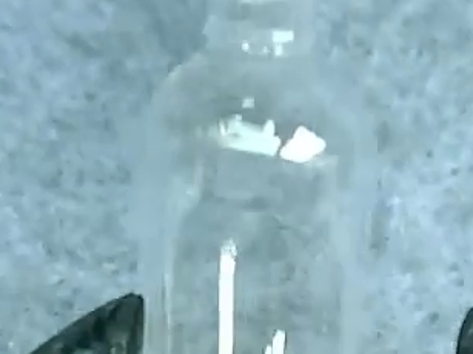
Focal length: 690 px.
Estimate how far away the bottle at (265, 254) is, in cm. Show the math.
Physical size ≈ 4.9 cm
Endpoints: (140, 254), (369, 254)
Apparent size = 369 − 140 = 229 px
Depth = focal length × physical size / apparent size = 690 × 4.9 / 229 = 14.8 cm
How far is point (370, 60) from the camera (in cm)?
13.5
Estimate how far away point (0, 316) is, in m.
0.15
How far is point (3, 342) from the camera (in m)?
0.15
